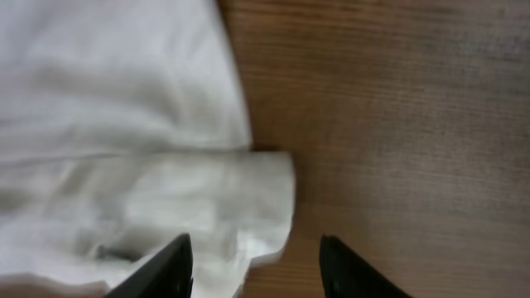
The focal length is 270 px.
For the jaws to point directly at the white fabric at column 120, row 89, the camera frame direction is up.
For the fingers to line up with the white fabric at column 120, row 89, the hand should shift 59 mm to the left.
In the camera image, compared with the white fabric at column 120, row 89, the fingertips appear lower.
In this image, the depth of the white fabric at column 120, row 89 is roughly 111 mm.
